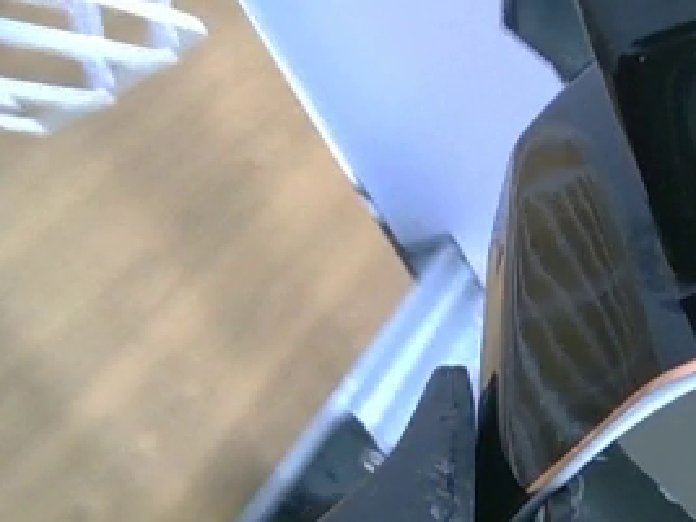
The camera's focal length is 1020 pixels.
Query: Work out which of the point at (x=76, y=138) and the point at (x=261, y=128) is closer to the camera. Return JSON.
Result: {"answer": "point at (x=76, y=138)"}
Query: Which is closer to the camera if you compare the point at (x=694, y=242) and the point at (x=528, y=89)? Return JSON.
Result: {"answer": "point at (x=694, y=242)"}
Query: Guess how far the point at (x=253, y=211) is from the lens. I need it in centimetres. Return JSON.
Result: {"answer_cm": 69.6}
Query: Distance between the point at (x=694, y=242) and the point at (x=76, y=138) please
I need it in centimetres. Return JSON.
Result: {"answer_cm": 54.9}
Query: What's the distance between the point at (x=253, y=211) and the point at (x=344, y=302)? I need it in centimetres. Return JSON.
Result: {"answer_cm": 9.7}
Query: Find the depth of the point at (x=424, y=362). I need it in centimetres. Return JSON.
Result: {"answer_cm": 78.6}
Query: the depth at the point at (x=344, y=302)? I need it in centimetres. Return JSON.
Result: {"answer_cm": 73.9}
